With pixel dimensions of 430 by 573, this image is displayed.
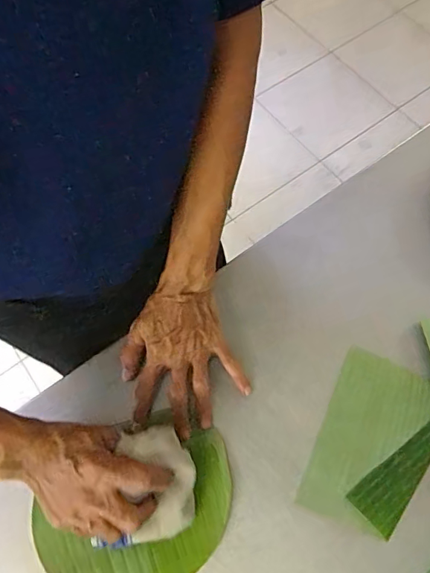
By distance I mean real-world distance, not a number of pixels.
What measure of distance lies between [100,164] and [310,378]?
31.6 cm

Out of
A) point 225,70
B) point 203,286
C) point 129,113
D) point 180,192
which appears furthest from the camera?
point 203,286

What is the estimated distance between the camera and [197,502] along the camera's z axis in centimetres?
47.2

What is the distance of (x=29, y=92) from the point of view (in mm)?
406

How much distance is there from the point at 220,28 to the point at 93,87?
0.394 ft

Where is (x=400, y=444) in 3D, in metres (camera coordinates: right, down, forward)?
(0.202, 0.172, 0.466)

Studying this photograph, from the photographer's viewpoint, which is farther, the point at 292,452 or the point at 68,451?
the point at 292,452

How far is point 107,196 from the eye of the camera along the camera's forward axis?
1.517 ft

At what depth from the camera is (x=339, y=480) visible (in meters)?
0.469

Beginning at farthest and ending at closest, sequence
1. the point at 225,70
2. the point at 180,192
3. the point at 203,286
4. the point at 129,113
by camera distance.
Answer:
the point at 203,286, the point at 180,192, the point at 129,113, the point at 225,70

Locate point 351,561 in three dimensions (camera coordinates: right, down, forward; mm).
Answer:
(139, 281, 443)

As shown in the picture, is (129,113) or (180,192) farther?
(180,192)

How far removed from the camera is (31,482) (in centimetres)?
44.8

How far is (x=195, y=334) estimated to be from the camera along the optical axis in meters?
0.521

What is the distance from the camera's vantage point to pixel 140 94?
16.11 inches

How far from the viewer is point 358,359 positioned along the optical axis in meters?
0.515

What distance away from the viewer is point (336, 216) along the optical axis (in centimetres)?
60.0

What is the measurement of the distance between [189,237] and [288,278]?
140 millimetres

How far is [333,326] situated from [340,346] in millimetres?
27

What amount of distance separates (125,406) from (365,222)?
389mm

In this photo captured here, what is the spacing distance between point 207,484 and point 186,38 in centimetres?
41.9

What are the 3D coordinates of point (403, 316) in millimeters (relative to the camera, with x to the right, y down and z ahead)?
(232, 38, 531)

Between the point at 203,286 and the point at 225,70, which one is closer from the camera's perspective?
the point at 225,70
